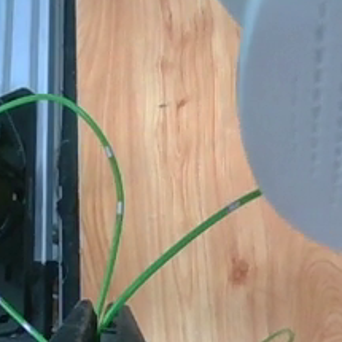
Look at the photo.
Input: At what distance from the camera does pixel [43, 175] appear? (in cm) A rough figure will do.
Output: Close to 51 centimeters.
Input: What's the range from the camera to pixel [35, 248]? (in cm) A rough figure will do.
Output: The camera is 49 centimeters from pixel [35, 248].
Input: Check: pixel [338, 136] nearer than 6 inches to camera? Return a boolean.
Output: True
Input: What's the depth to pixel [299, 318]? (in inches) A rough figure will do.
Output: Maybe 15 inches.
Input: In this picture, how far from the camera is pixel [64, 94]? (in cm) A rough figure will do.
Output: Estimated at 55 centimeters.
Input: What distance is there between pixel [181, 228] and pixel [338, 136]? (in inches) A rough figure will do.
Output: ~13 inches
